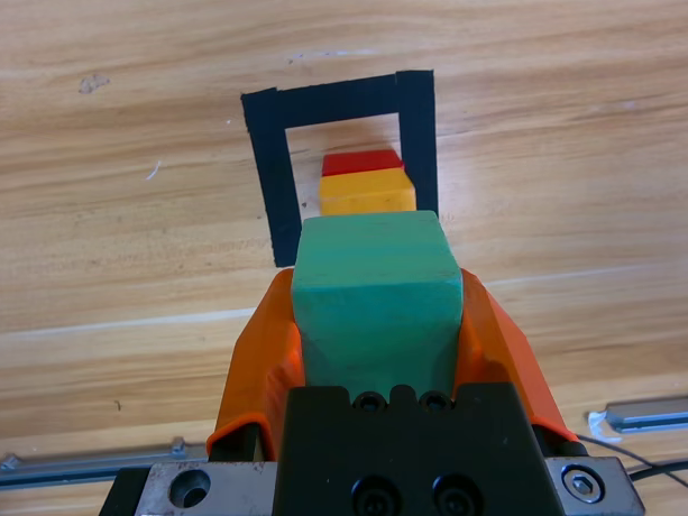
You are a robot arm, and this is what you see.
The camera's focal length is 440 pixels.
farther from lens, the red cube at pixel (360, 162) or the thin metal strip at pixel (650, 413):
the thin metal strip
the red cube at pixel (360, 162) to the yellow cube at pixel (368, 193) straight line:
5.4cm
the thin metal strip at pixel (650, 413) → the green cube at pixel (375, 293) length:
31.2cm
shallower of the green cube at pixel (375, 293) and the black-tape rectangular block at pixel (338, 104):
the green cube
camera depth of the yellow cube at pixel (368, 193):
17.8cm
